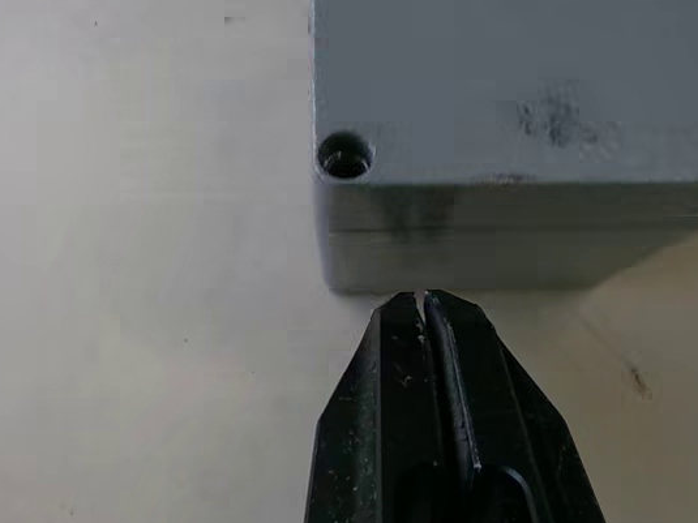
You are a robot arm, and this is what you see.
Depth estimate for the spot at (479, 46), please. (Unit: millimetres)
83 millimetres
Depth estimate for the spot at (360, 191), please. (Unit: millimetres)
75 millimetres
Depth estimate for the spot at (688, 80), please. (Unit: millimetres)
82 millimetres
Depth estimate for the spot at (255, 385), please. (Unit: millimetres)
112 millimetres
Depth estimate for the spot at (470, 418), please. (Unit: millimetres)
61 millimetres
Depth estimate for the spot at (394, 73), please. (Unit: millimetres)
81 millimetres
